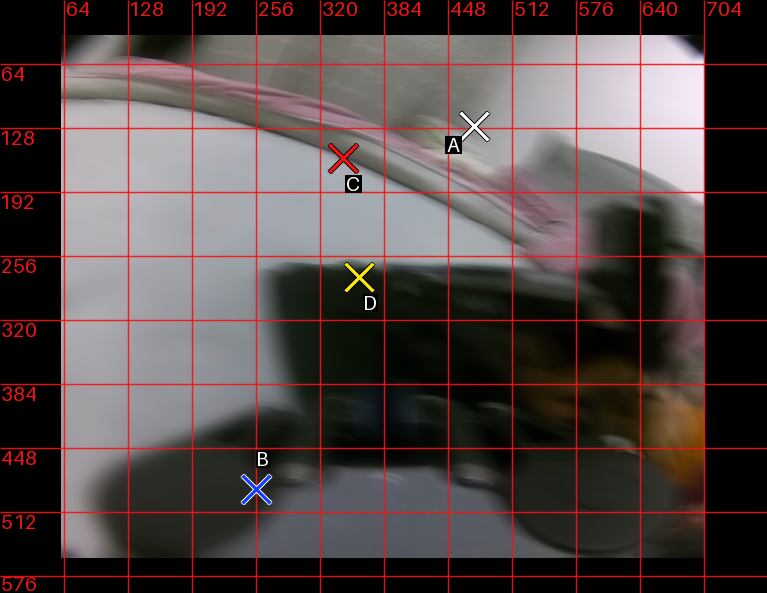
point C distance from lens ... 71.0 cm
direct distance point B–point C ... 79.9 cm
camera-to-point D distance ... 23.6 cm
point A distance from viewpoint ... 200.9 cm
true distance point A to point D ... 242.5 cm
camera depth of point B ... 5.0 cm
